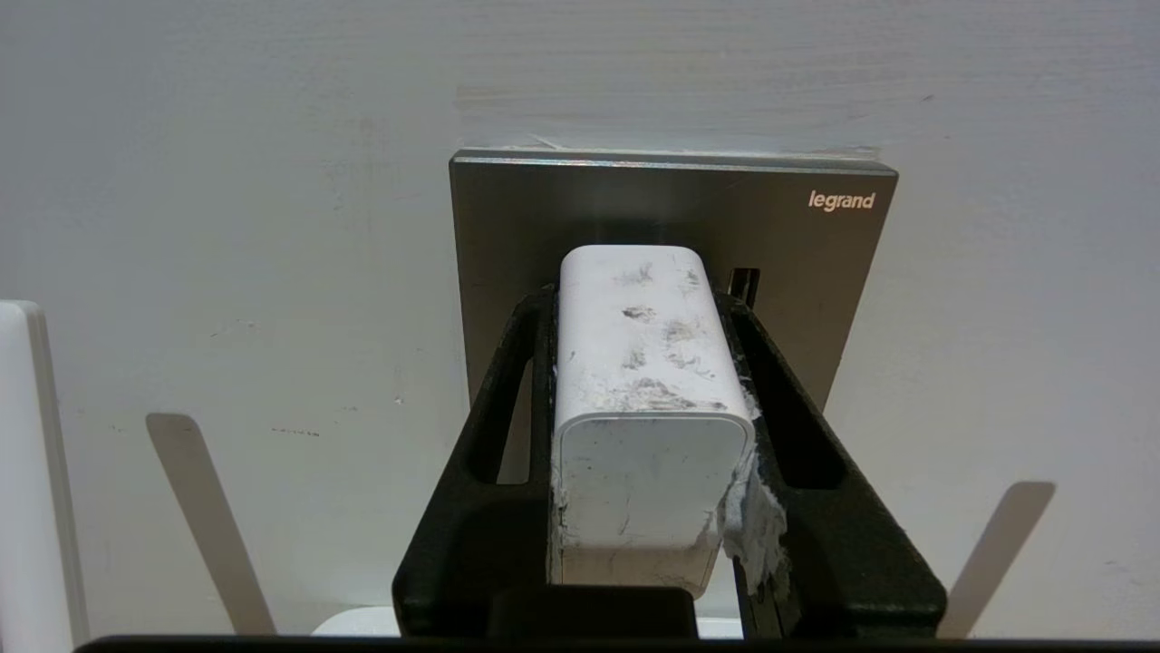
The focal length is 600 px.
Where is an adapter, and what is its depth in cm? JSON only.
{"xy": [645, 409], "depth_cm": 8.3}
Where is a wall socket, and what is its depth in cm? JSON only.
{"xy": [797, 246], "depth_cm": 12.1}
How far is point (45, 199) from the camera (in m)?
0.129
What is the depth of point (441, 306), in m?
0.139
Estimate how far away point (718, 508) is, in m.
0.095
